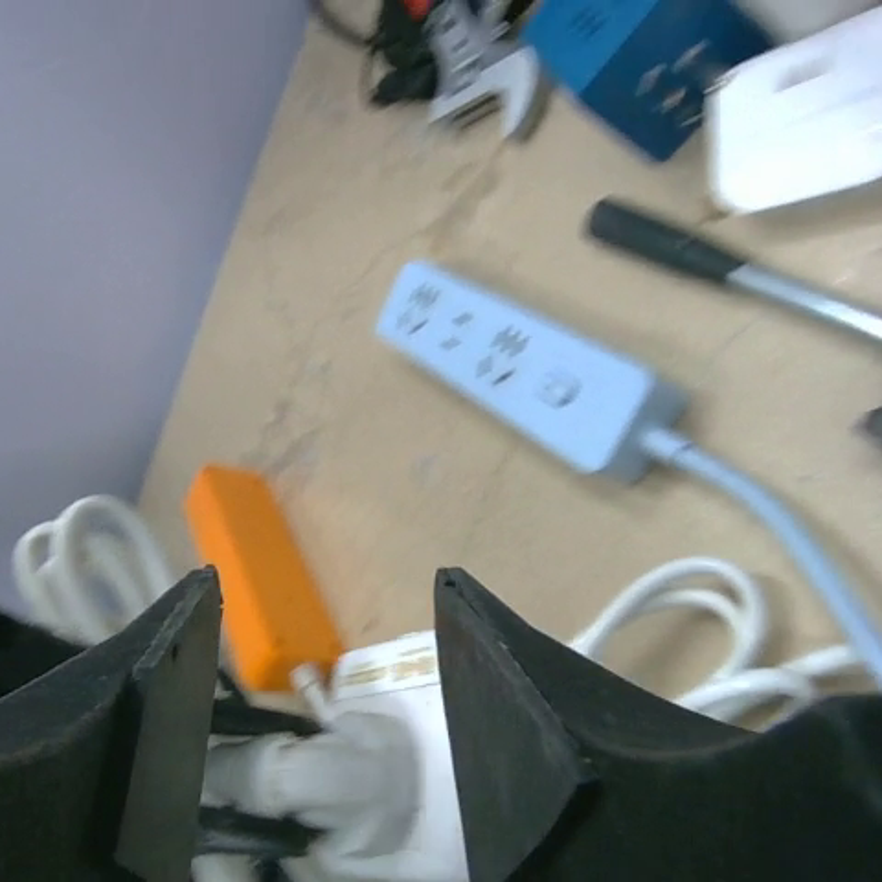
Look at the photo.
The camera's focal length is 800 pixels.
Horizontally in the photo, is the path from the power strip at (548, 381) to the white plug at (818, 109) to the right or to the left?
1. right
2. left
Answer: 1
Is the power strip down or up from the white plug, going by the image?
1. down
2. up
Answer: 1
